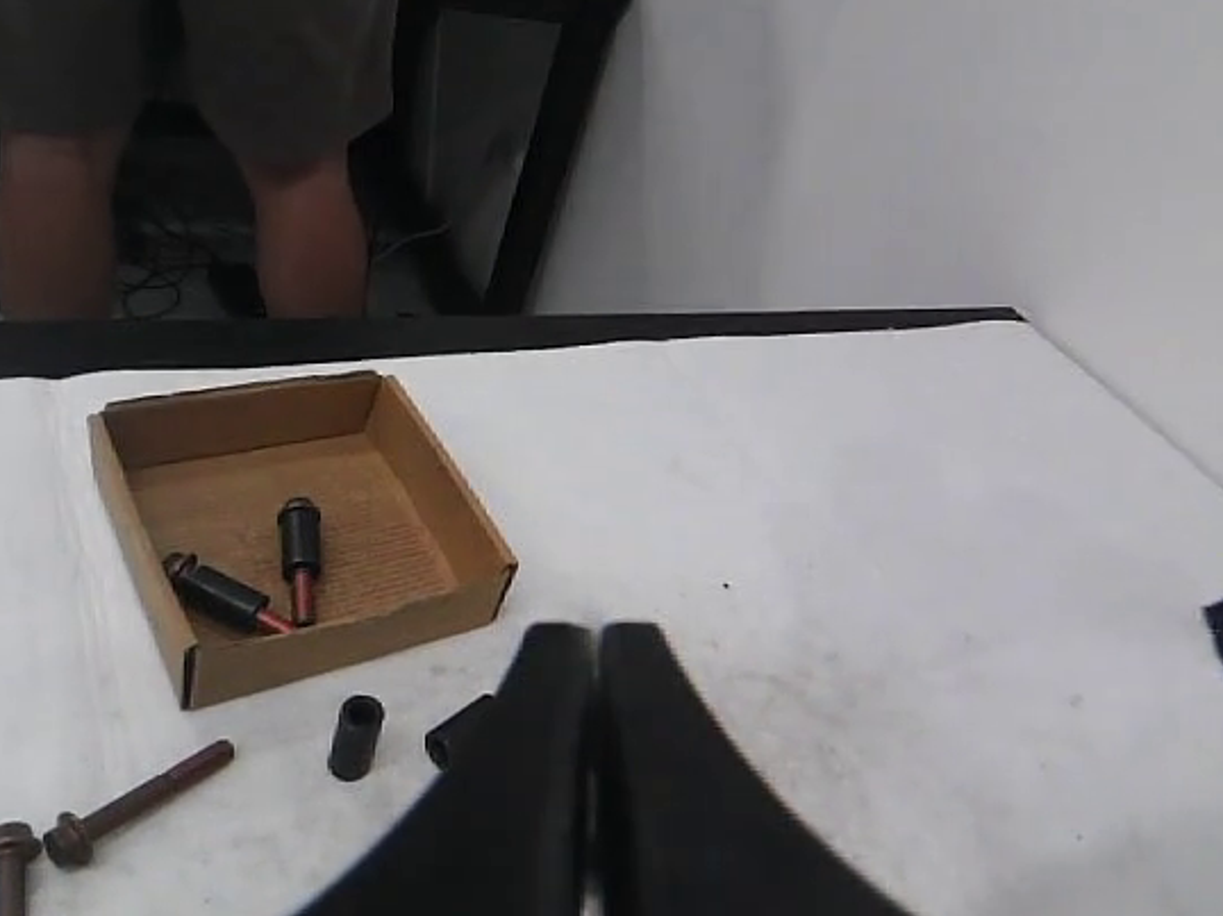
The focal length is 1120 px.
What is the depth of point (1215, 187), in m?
0.836
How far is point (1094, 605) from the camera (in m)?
0.690
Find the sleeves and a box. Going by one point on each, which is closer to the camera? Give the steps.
Sleeves: at (355, 737), depth ≈ 44.4 cm
Box: at (444, 501), depth ≈ 56.8 cm
Comparison: 44.4 < 56.8
Closer: sleeves
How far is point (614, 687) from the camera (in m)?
0.099
